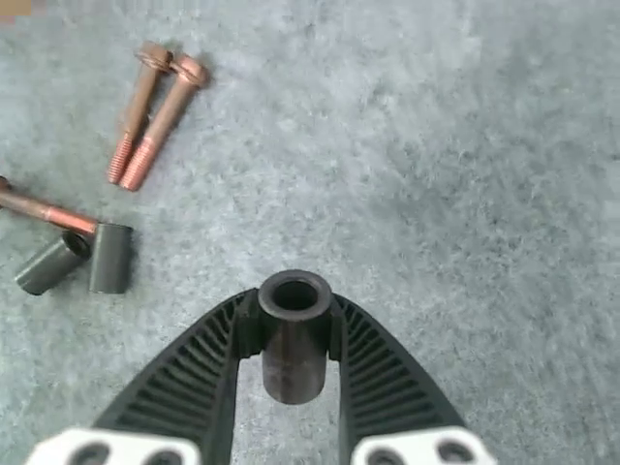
Q: how much further is the surface at 232,284 than the held sleeve at 294,363 from the cam
In millimeters, please.
A: 99
Q: how much further is the surface at 476,120 than the surface at 201,418 from the cam
In millimeters, please.
A: 121
Q: how much further is the surface at 57,291 than the surface at 545,388 from the cam
In millimeters, please.
A: 48
Q: How long would a straight line from the surface at 500,426 to the surface at 476,120 be? In millimeters, please.
A: 137
Q: What depth does the camera see the surface at 315,196 at? In millimeters, please.
A: 215
